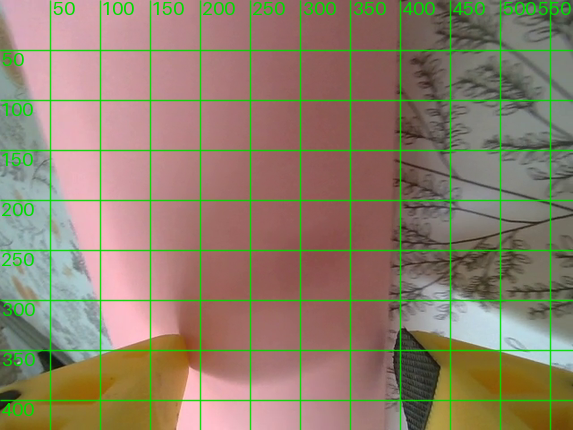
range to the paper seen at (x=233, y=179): 2.8 inches.
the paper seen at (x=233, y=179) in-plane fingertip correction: Left 0.5 inches / up 1.9 inches.
